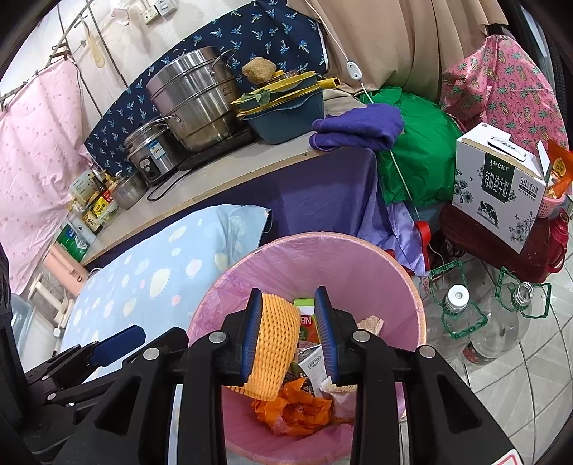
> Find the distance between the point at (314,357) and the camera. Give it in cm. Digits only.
23.7
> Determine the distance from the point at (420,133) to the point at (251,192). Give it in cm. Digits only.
49.0
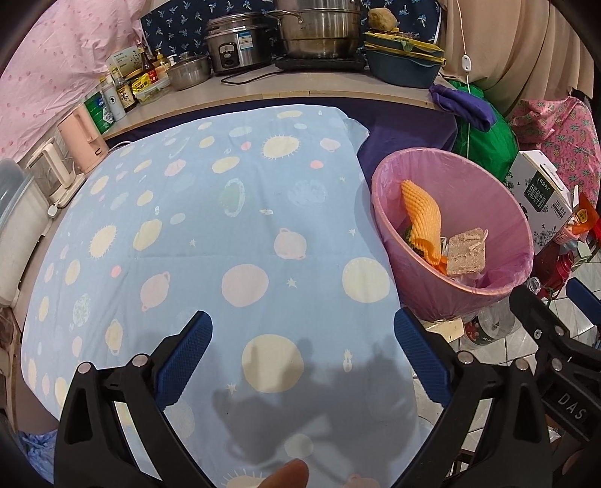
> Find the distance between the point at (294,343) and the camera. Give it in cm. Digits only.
18.8
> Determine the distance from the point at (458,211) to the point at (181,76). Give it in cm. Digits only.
99.2
